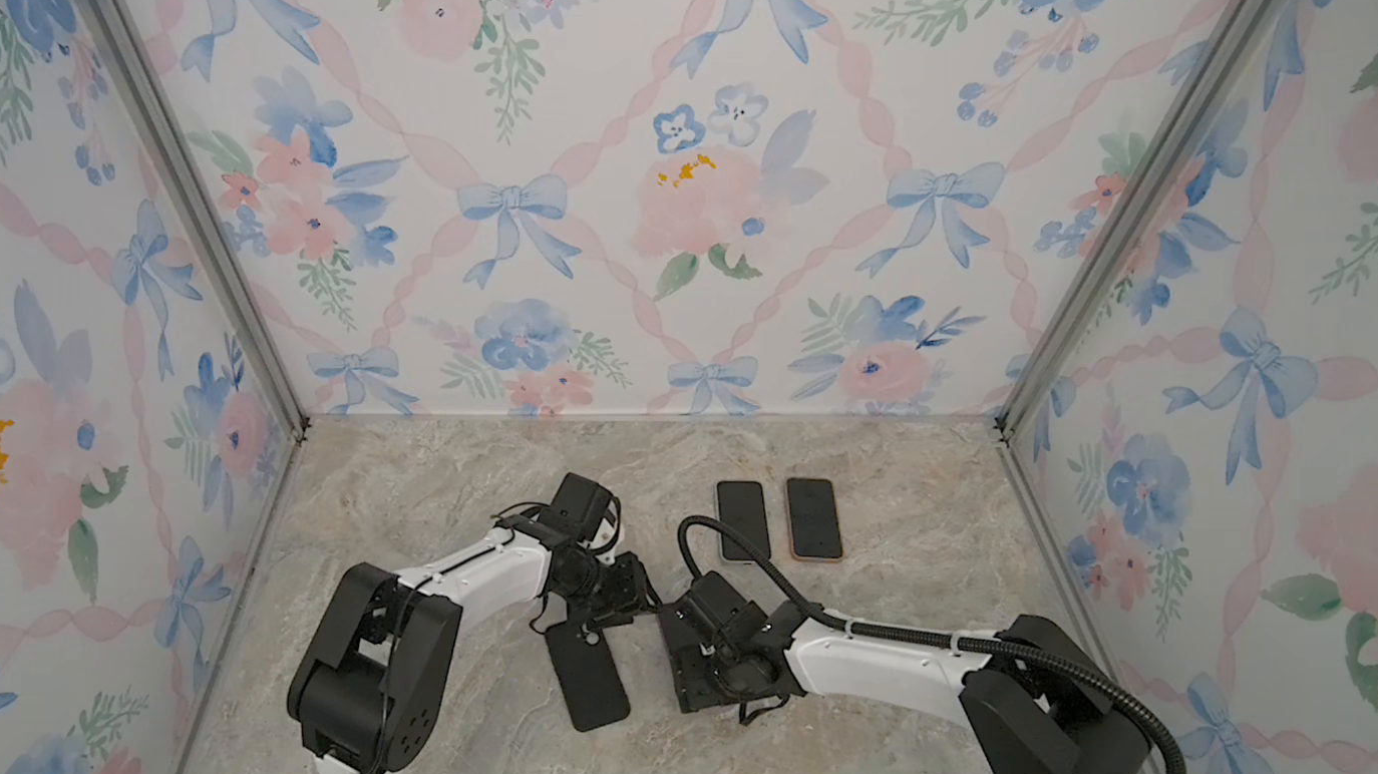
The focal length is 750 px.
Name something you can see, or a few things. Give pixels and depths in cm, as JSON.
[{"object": "black phone", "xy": [814, 533], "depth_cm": 108.6}, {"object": "blue phone black screen", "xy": [743, 516], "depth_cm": 110.3}]
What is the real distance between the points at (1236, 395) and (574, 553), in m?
0.75
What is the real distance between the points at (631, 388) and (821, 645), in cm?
68.5
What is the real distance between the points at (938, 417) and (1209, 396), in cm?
41.3
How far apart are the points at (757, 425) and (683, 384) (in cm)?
14.0
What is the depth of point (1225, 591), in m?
0.84
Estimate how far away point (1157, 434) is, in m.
0.95
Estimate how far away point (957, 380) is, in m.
1.21
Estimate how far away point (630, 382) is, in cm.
121.9
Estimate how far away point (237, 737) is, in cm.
90.1
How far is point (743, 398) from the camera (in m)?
1.25
